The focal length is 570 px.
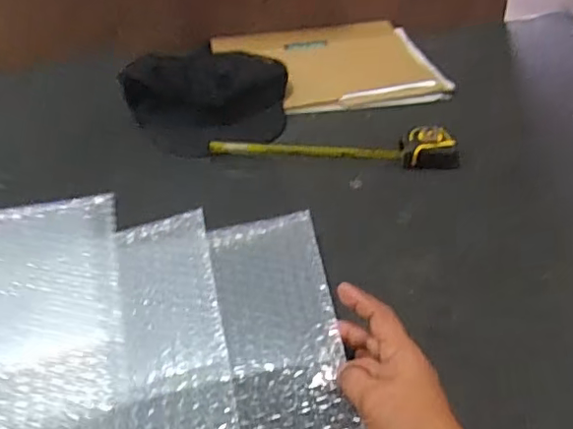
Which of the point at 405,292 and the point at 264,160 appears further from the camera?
the point at 264,160

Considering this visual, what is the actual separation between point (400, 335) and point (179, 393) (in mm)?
160

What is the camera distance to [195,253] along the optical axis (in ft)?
1.64

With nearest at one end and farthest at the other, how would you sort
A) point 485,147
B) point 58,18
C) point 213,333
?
1. point 213,333
2. point 485,147
3. point 58,18

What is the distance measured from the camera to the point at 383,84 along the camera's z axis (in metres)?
0.80

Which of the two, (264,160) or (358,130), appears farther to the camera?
(358,130)

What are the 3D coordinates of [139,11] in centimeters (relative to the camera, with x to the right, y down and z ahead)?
(-22.4, -31.0, 87.2)

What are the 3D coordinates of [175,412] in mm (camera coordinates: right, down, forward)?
(-77, 138, 398)

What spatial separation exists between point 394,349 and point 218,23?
26.36 inches

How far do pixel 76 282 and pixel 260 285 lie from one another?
0.15m

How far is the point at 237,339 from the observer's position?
443mm

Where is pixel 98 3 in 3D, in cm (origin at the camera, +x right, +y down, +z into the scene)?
(-28.3, -31.9, 86.4)

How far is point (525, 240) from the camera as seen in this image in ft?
1.81

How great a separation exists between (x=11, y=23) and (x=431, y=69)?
626 millimetres

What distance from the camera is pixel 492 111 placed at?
0.71 metres

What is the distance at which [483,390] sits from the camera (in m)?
0.44

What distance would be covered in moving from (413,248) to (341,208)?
0.298ft

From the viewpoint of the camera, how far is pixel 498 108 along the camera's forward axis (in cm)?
70.6

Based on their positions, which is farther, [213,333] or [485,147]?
[485,147]

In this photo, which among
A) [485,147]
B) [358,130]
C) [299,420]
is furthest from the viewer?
[358,130]

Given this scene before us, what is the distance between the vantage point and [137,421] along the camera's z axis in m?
0.40

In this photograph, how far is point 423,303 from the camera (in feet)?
1.66

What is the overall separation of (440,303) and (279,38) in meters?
0.55
